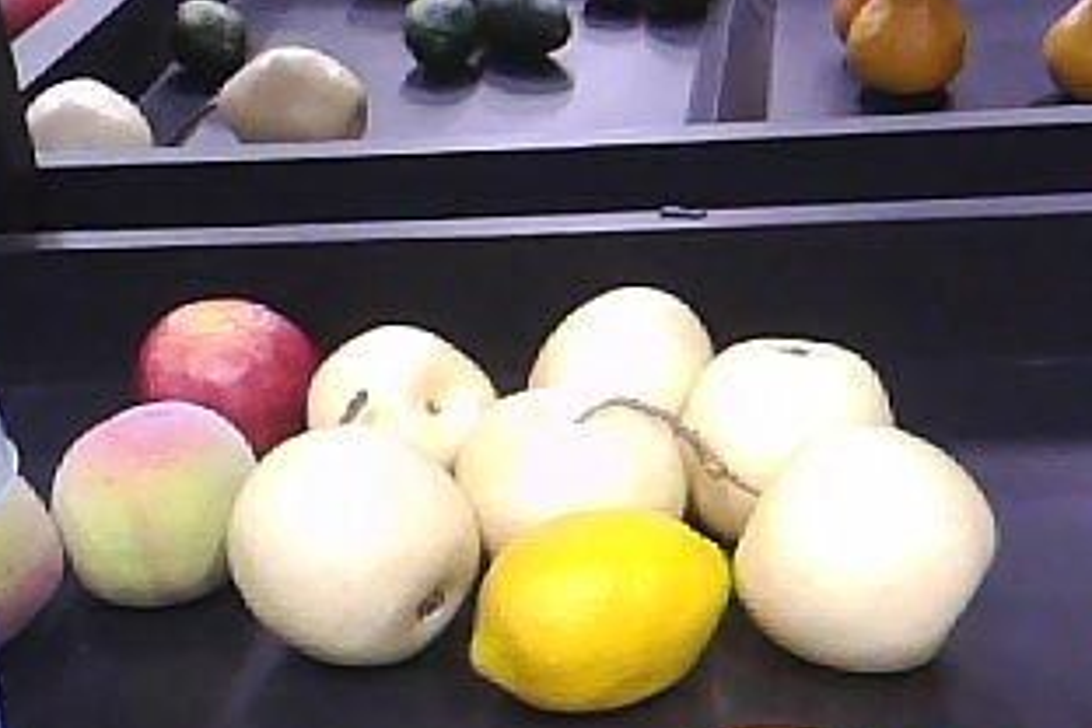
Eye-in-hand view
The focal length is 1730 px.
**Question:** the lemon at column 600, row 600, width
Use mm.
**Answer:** Approx. 81 millimetres.

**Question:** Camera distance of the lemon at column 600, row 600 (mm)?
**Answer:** Approx. 548 millimetres.

